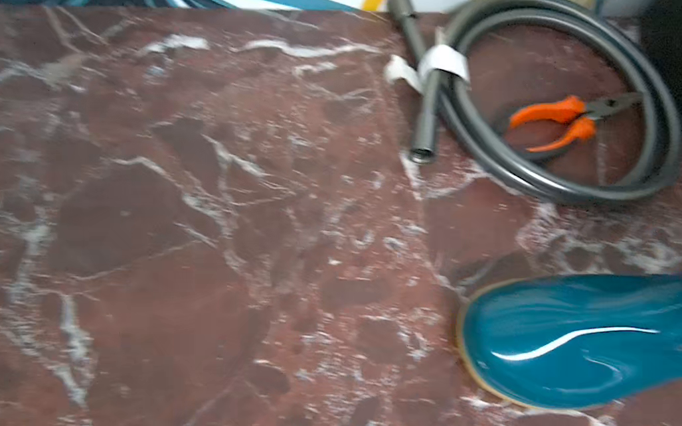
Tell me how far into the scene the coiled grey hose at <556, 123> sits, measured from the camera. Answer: approx. 405 millimeters
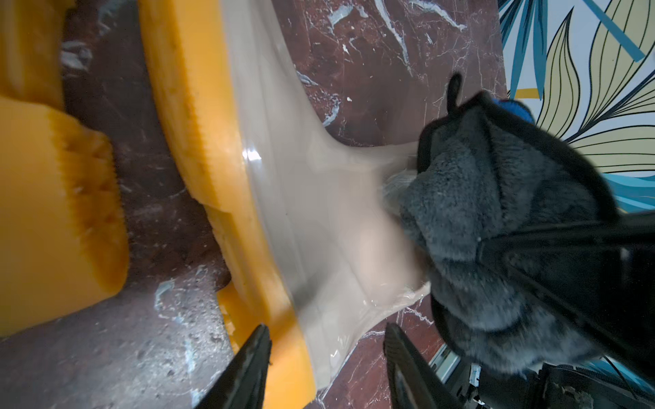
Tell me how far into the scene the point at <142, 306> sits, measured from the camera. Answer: approx. 125 millimeters
